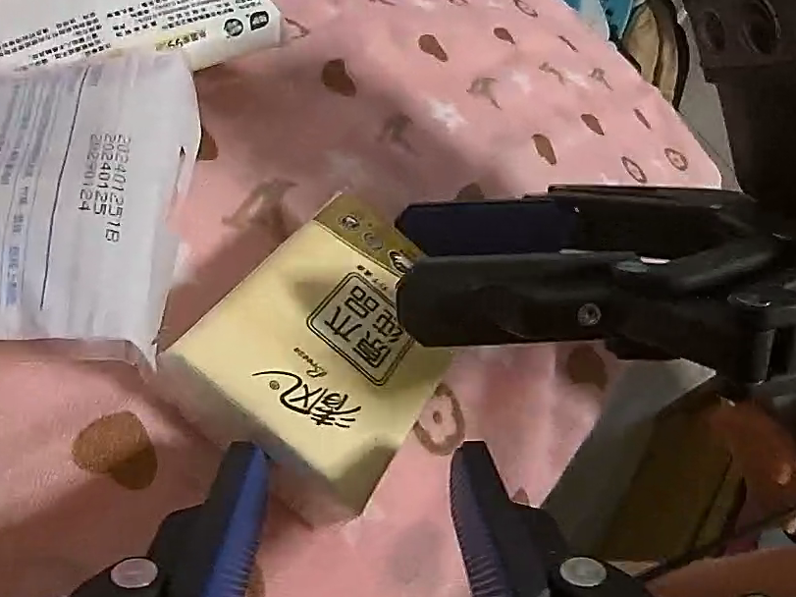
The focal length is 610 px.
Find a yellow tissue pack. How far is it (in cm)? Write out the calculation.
Location: (306, 364)
Opposite edges: (244, 279), (409, 430)
Size in pixels = sqrt((409 - 244)^2 + (430 - 279)^2) = 224 px
Real size: about 4.9 cm
Depth = focal length * real size / size in pixels = 610 * 4.9 / 224 = 13.3 cm
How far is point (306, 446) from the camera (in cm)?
11.8
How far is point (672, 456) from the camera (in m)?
1.227
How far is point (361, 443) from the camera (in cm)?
12.4
